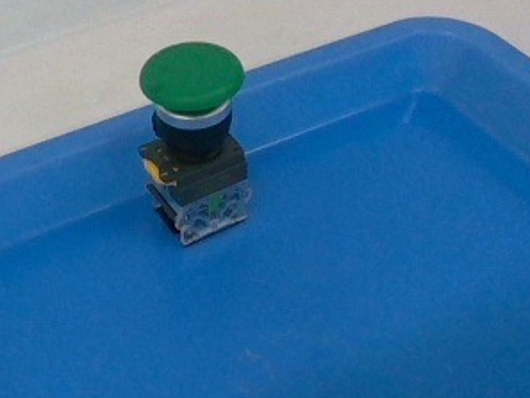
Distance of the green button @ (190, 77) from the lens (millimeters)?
260 millimeters.
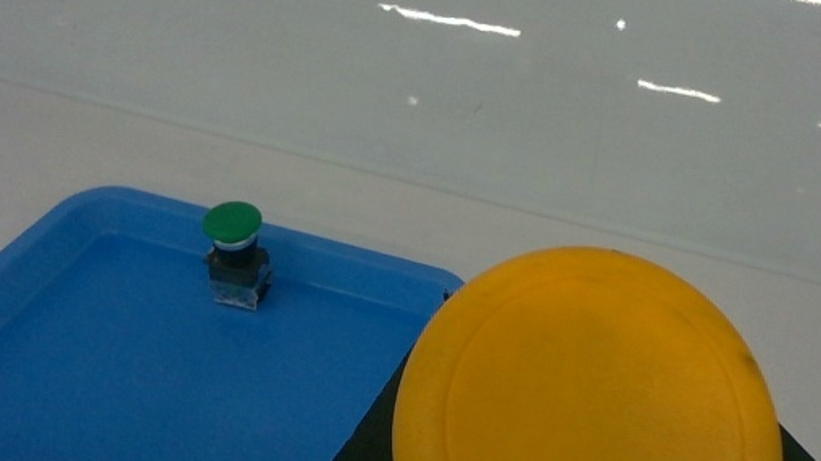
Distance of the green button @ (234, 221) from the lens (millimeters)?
431 millimeters.
